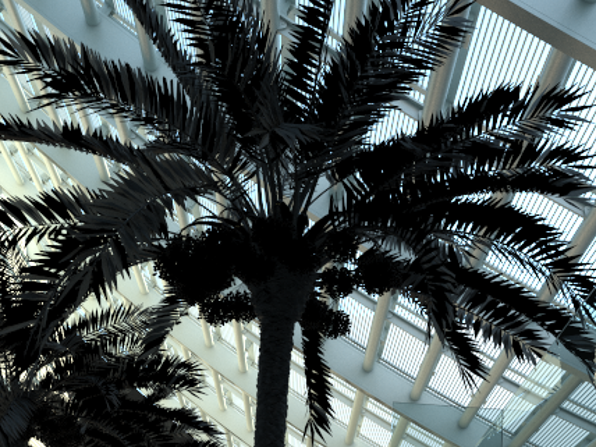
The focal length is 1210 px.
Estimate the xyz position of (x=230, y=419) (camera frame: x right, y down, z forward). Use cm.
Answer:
(-186, 530, 3296)

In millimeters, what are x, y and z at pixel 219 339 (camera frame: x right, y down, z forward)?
(-1802, 2624, 27944)

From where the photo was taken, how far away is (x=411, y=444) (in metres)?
5.41

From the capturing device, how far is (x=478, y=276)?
912 centimetres

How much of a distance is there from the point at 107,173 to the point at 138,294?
635 cm

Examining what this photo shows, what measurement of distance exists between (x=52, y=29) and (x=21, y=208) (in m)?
7.54

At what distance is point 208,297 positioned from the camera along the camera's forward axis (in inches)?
360

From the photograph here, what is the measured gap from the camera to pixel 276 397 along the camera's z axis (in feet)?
29.3

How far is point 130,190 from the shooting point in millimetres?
7854

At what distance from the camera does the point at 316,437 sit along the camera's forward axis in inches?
1050

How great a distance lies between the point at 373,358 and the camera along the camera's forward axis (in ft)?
66.4

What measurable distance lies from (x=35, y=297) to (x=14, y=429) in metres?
5.23

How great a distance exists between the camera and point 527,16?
9570 millimetres

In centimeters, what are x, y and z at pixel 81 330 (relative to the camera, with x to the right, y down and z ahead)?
(-265, 131, 1502)

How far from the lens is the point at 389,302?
17571mm
